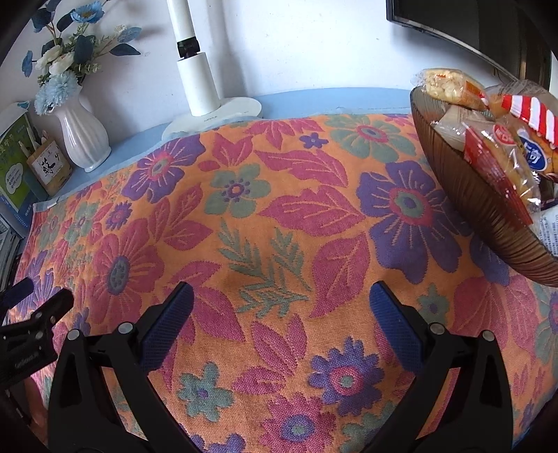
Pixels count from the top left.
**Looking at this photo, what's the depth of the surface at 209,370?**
3.9 inches.

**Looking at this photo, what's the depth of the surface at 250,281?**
5.2 inches.

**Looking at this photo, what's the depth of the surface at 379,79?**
13.6 inches.

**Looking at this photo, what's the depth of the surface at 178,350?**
4.2 inches.

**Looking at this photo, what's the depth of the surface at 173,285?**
5.3 inches.

